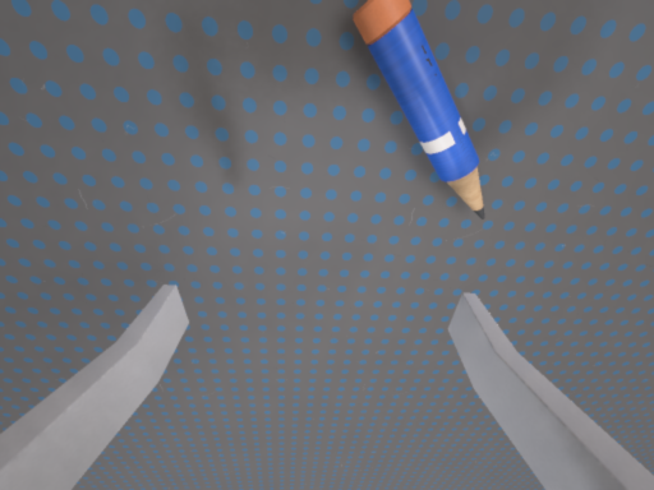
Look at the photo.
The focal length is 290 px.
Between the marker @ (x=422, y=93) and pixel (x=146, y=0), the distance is 102 millimeters.
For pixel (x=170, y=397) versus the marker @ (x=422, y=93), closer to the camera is the marker @ (x=422, y=93).
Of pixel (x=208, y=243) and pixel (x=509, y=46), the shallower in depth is pixel (x=509, y=46).
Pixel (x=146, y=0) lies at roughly 100 millimeters from the camera.
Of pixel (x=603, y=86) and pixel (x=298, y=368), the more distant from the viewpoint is pixel (x=298, y=368).
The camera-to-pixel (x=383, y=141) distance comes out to 131 millimeters.
